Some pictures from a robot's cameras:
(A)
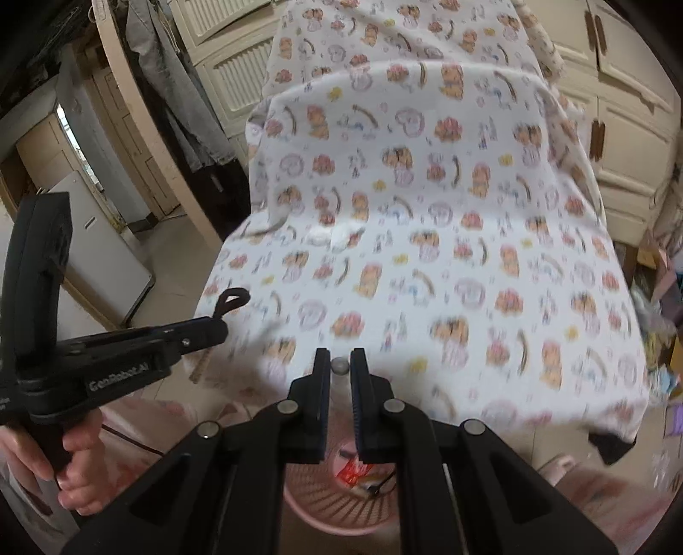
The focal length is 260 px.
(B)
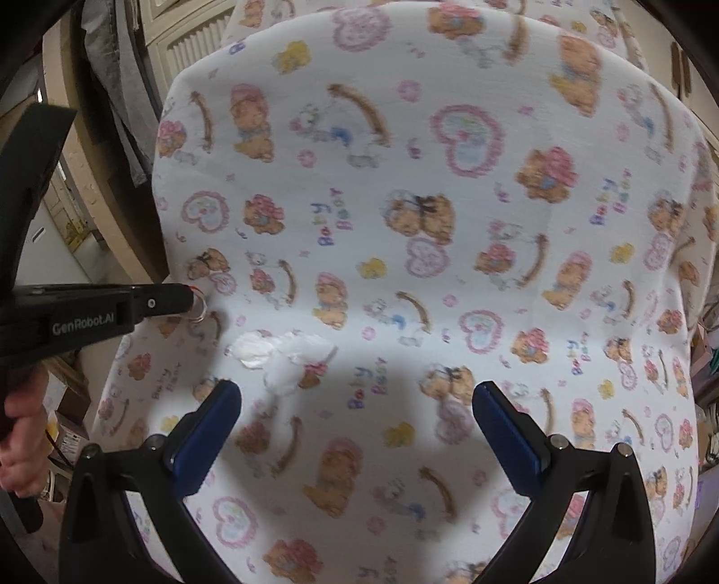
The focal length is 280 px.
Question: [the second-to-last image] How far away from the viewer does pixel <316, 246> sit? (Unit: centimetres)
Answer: That's 34.6 centimetres.

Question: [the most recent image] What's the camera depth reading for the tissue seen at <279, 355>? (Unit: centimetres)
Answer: Estimated at 17.9 centimetres.

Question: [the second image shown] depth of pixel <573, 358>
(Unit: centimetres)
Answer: It's 16.1 centimetres away.

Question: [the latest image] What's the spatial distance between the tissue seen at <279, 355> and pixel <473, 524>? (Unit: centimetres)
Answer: 16.4 centimetres

